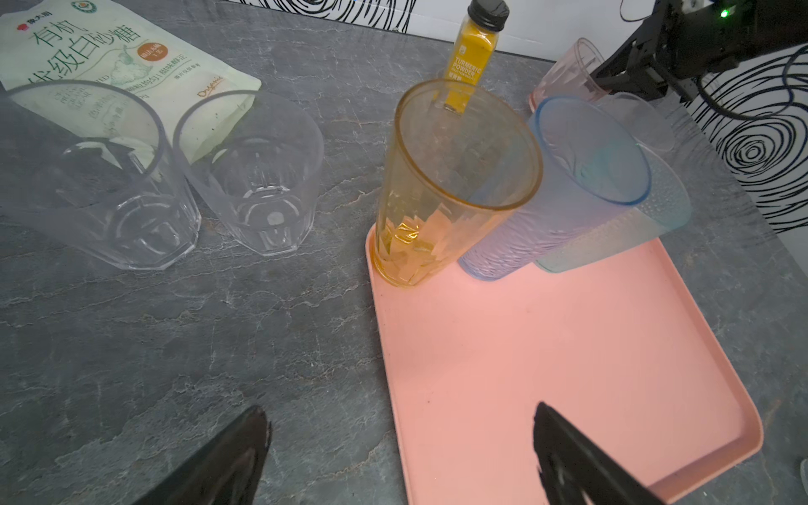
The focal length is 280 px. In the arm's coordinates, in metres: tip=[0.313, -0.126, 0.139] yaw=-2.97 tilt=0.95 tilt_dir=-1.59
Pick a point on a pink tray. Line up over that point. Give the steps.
Pink tray: at (596, 339)
Spot straight below the gripper: (352, 412)
Gap right in the picture ~ 0.244 m
Gap up in the picture ~ 0.060 m
Picture right, in the arm's axes = (cos(yaw), sin(yaw)) = (cos(-2.97), sin(-2.97)) = (-0.985, -0.171)
Picture up, in the arm's axes = (-sin(yaw), cos(yaw)) = (0.171, -0.985)
Move = gap right * picture right + gap up * picture up = 0.244 * (-0.985, -0.171) + 0.060 * (0.171, -0.985) = (-0.230, -0.101) m
Goal = tip + move = (0.313, -0.126) + (-0.230, -0.101) = (0.083, -0.227) m
Length of the move = sqrt((-0.230)**2 + (-0.101)**2) = 0.251 m
Lined up already (within 0.02 m)? 0.251 >= 0.02, so no
